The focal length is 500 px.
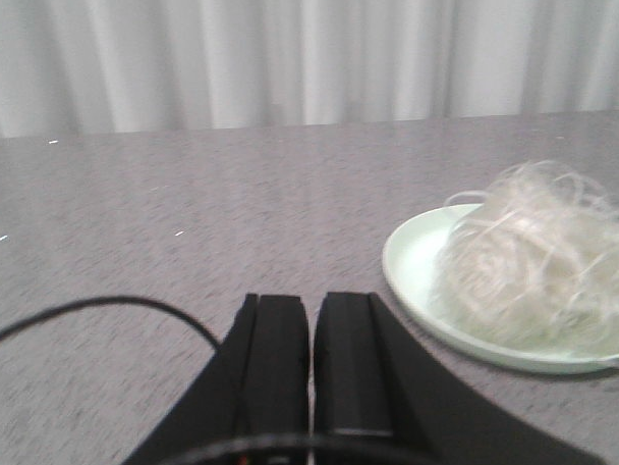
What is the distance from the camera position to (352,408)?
83 mm

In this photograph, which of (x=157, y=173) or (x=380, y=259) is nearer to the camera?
(x=380, y=259)

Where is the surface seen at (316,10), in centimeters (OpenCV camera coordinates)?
(0.8, -27.1, 60.5)

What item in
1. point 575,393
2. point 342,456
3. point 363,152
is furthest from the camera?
point 363,152

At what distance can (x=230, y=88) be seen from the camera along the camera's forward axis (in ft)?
2.171

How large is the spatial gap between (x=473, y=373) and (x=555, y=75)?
556 millimetres

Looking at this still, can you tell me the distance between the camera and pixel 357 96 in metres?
0.713

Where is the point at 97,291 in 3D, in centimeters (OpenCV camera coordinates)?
(-15.8, 4.3, 37.8)

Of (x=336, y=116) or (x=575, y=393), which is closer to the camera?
(x=575, y=393)

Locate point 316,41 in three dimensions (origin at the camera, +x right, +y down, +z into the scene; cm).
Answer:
(0.8, -24.2, 62.7)

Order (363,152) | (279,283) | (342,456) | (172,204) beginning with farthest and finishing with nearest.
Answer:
1. (363,152)
2. (172,204)
3. (279,283)
4. (342,456)

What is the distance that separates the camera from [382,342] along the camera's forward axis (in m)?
0.093

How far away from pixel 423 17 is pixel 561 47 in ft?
0.677

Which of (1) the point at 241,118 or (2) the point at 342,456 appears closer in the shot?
(2) the point at 342,456

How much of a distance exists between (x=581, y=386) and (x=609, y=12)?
1.845ft

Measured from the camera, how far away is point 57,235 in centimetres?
45.2

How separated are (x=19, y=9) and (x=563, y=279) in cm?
65.4

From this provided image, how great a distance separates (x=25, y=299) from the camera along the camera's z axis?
14.71 inches

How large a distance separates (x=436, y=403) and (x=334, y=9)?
2.051 feet

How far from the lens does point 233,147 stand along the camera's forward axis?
623 millimetres

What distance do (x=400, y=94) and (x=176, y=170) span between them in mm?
322

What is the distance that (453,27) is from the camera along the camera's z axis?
661mm

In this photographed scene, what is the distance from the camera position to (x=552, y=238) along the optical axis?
29.4 cm
